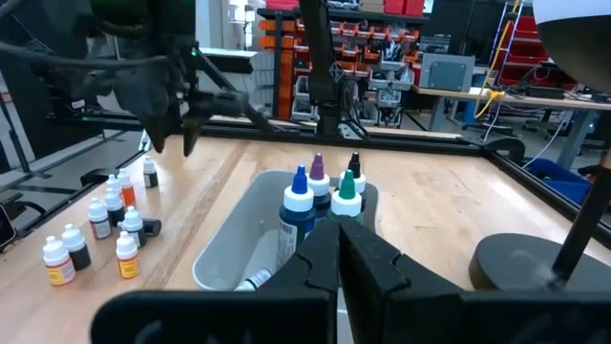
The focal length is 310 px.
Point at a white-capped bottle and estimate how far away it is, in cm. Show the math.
Pixel: (98, 213)
Edges: (94, 198), (103, 238)
Apparent span = √((103 − 94)² + (238 − 198)²) = 41 px
True span ≈ 4.8 cm
Depth = focal length × true span / apparent span = 310 × 4.8 / 41 = 36.3 cm
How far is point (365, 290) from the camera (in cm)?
7.2
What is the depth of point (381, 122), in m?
2.27
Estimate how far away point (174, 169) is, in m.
0.54
